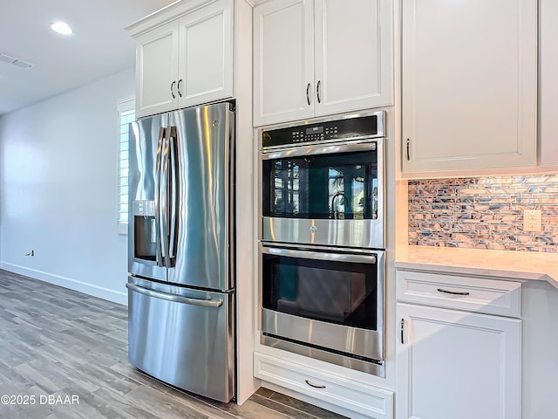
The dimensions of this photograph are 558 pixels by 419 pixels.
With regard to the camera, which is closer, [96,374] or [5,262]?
[96,374]

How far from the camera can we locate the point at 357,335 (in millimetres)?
1651

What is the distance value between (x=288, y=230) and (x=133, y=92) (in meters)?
2.80

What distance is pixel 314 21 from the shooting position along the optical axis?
1782mm

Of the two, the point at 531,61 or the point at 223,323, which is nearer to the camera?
the point at 531,61

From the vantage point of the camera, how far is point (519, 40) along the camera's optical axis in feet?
4.73

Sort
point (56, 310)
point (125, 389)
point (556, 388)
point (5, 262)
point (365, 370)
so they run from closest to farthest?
point (556, 388)
point (365, 370)
point (125, 389)
point (56, 310)
point (5, 262)

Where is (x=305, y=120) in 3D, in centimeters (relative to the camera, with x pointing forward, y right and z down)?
(182, 16, -52)

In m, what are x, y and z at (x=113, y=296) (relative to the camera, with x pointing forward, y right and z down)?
(3.84, -2.06, 1.08)

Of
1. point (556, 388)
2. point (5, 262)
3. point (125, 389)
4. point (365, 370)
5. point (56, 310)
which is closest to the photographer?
point (556, 388)

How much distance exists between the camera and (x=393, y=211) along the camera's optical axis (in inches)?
61.7

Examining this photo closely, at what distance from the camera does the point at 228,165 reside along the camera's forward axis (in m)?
1.85

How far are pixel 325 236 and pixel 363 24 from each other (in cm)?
116

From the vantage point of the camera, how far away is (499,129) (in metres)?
1.49

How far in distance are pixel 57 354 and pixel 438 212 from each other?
124 inches

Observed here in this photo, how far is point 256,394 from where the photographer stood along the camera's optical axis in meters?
2.02

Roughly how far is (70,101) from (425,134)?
4.75 metres

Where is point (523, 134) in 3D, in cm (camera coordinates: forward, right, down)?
(145, 116, -35)

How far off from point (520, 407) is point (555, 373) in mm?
212

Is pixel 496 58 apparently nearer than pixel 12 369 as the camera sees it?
Yes

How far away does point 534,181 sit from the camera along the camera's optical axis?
5.69ft

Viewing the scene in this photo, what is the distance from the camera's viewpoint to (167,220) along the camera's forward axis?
2.01 m

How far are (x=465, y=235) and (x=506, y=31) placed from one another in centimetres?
111
